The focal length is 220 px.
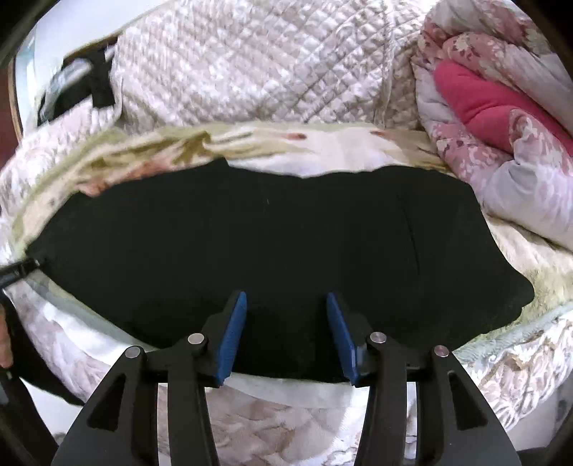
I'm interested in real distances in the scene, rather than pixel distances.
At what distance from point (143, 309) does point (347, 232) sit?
6.34 inches

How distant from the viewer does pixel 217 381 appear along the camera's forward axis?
0.202 ft

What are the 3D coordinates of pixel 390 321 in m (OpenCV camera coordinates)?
(0.059, 0.045, 0.109)

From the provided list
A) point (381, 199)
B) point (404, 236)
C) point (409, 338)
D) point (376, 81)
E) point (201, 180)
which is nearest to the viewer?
point (409, 338)

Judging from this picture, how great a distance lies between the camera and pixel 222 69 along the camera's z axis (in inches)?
16.35

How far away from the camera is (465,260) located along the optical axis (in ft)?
0.380

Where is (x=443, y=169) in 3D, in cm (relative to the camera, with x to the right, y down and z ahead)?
(26.5, -12.0, 28.6)

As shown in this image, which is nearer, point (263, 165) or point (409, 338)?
point (409, 338)

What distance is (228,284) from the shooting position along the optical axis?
14.2 cm

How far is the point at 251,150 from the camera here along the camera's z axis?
0.324 metres

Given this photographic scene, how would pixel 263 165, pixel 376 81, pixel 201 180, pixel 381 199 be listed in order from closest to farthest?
pixel 381 199 → pixel 201 180 → pixel 263 165 → pixel 376 81

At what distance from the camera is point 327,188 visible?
0.665 feet

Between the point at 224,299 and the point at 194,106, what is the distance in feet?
1.778

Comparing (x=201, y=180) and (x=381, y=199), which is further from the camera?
(x=201, y=180)

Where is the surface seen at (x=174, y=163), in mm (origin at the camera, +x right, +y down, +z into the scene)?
(-192, -134, 332)

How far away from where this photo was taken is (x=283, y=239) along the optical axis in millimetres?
162

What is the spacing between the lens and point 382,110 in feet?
1.391

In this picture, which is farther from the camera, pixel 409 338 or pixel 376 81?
pixel 376 81

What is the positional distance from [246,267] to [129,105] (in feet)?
2.225

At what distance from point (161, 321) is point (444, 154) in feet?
1.484

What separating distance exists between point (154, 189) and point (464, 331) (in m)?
0.319

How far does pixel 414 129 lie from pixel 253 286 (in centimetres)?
54.9

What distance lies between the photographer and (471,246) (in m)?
0.122
